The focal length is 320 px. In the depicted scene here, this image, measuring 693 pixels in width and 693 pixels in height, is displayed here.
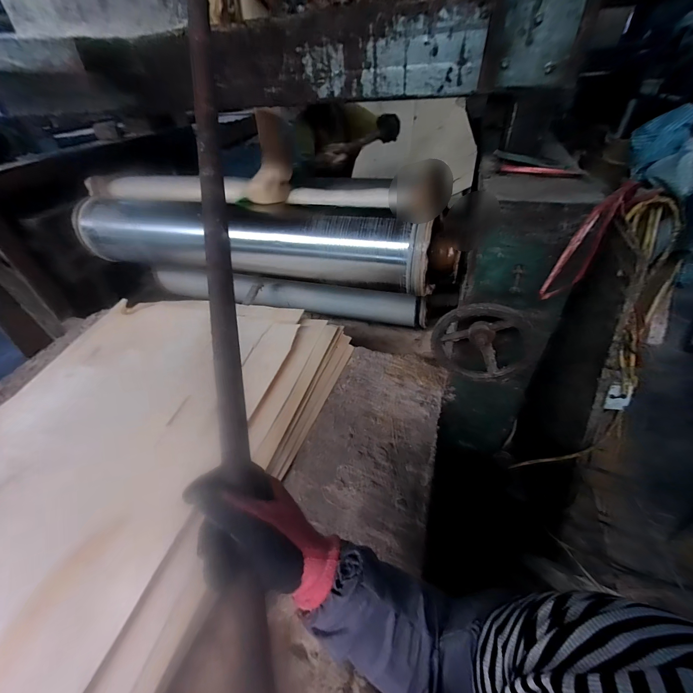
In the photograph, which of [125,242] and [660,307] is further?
[125,242]

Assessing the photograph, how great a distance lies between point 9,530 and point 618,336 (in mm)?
1011

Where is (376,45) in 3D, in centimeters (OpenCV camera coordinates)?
(4.8, -47.3, 49.7)

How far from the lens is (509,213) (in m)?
0.454

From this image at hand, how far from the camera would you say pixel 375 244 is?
0.747 m

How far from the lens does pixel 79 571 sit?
0.462 meters

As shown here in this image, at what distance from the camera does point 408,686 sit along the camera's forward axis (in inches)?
10.80

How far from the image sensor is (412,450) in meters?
0.646

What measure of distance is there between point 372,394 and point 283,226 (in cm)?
48.6

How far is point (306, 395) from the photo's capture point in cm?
74.7

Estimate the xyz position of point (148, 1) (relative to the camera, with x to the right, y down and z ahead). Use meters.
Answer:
(-0.436, -0.761, 0.697)

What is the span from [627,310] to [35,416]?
1.134 metres

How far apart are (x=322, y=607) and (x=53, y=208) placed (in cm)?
148.8

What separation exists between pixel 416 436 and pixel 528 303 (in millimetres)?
337

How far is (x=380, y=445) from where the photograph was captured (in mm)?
662

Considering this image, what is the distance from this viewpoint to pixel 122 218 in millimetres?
999

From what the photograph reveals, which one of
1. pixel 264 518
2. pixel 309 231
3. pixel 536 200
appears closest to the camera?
pixel 264 518

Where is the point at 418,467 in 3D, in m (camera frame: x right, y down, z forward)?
(0.142, 0.238, 0.623)

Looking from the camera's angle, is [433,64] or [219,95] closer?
[433,64]

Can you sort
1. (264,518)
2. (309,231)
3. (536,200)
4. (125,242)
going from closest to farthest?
(264,518), (536,200), (309,231), (125,242)

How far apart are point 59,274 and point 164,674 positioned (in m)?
1.265

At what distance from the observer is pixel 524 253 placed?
0.485 m

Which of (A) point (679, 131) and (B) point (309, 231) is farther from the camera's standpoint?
(B) point (309, 231)
